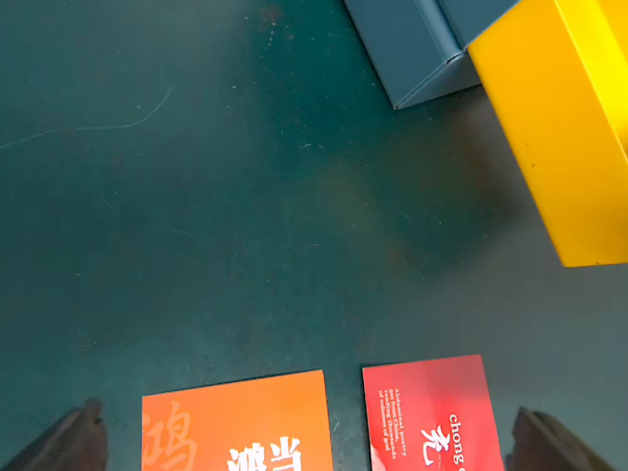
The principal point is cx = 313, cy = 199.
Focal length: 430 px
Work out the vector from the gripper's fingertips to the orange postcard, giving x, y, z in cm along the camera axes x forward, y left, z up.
12.3, 3.8, -7.2

